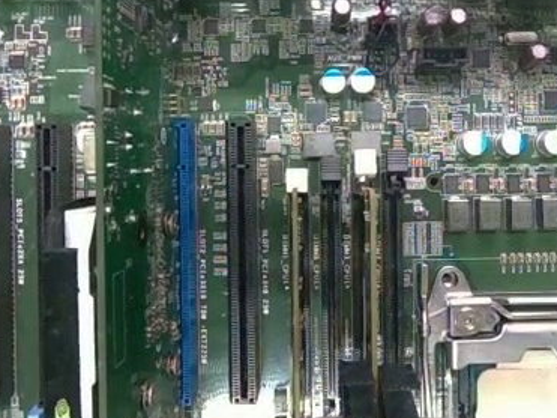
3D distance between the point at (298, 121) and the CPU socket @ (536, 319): 10.1 centimetres
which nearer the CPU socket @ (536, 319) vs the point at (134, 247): the point at (134, 247)
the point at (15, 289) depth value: 20.7 centimetres
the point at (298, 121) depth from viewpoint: 19.6 centimetres
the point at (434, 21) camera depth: 17.8 centimetres
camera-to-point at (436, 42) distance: 18.9 centimetres
